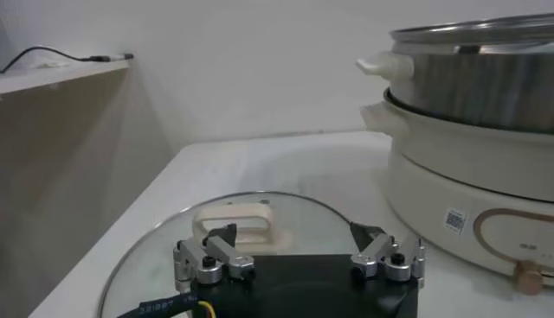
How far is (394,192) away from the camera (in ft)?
1.155

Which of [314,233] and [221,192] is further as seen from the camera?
[221,192]

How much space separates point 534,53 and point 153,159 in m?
0.736

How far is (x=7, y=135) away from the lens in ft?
2.343

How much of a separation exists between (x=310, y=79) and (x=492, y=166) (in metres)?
0.457

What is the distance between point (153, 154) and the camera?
2.374ft

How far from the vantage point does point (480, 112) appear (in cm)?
22.2

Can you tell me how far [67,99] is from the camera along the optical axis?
674mm

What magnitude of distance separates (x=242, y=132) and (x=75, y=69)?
0.346 metres

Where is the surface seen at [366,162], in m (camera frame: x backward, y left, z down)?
(-0.519, -0.158, 0.001)

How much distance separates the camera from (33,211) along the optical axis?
2.640ft

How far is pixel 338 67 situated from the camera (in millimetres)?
622

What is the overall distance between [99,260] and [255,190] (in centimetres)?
23.0

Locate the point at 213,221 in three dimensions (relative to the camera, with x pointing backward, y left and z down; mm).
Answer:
(-299, 70, 63)

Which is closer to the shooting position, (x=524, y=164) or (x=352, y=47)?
(x=524, y=164)

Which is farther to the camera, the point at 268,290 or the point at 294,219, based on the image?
the point at 294,219

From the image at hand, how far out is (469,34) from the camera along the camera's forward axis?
211 mm
